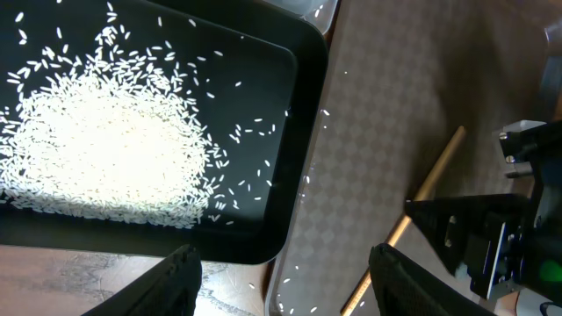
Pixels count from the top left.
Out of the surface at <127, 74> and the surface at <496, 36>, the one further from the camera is the surface at <496, 36>.
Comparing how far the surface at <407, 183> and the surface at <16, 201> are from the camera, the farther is the surface at <407, 183>.
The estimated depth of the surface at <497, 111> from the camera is 33 cm.
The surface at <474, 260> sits 21 cm from the camera.
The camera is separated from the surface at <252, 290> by 26 cm.
